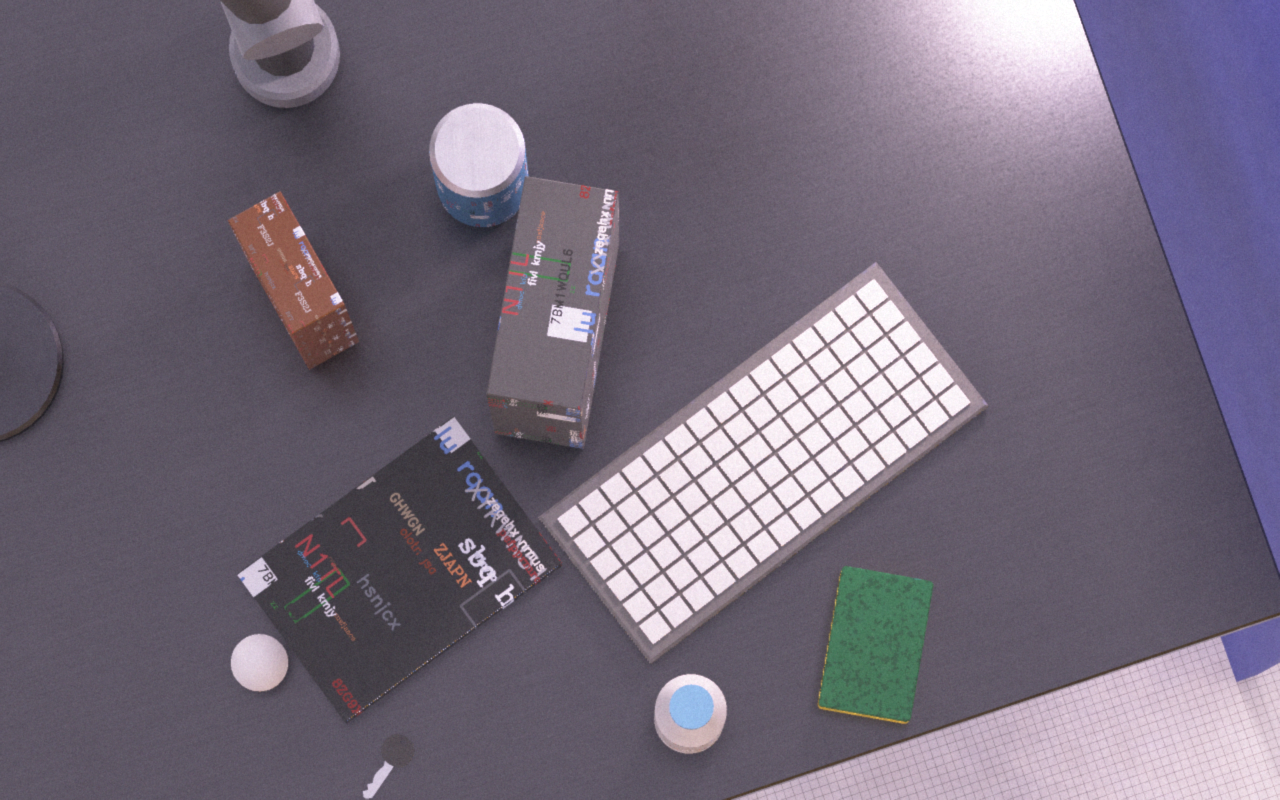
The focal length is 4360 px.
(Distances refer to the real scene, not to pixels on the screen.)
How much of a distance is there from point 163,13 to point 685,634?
1.918 feet

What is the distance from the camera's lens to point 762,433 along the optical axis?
3.079 m

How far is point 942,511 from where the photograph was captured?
3.086 m

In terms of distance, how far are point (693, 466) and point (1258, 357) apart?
0.521 metres

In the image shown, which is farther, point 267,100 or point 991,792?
point 991,792

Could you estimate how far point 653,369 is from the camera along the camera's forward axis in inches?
122.04

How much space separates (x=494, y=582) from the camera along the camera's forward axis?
305.7cm

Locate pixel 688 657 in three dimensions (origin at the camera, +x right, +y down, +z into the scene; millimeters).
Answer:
(34, 181, 3071)

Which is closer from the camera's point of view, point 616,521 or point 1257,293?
point 616,521

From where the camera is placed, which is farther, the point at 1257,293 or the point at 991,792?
the point at 991,792

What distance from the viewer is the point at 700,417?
3078 millimetres

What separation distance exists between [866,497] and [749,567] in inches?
3.81

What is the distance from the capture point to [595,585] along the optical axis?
3.064m

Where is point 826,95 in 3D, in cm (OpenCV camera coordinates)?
(13.4, -21.8, 312.8)

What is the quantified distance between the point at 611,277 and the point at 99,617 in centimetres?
43.3

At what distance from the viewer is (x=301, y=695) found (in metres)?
3.067

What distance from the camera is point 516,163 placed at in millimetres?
2996
